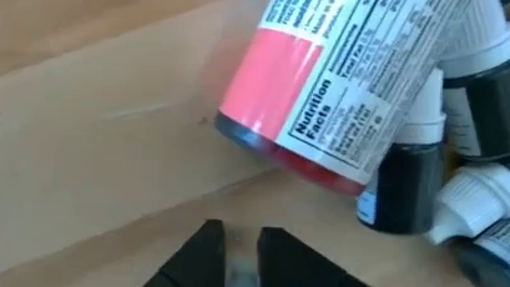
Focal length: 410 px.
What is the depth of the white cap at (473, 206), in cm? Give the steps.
Real size ≈ 1.5 cm
Endpoints: (456, 175), (486, 227)
Apparent size = √((486 − 456)² + (227 − 175)²) = 60 px
Depth = focal length × real size / apparent size = 410 × 1.5 / 60 = 10.2 cm
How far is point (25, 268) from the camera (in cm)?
10.1
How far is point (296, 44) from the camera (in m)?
0.07
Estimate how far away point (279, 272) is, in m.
0.08
